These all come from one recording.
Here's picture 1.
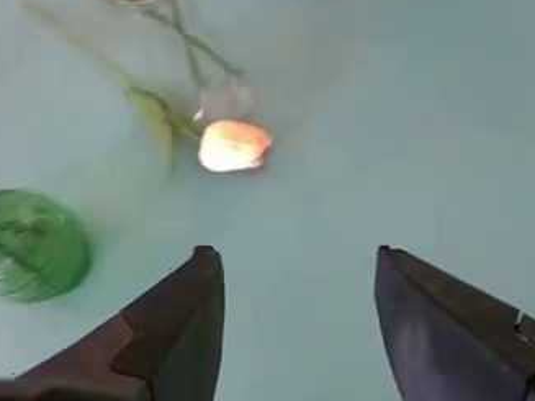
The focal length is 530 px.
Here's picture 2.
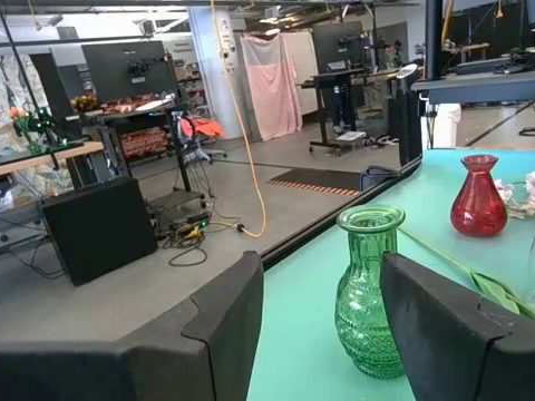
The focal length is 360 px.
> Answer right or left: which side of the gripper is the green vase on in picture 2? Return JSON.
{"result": "right"}
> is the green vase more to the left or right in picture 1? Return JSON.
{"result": "left"}
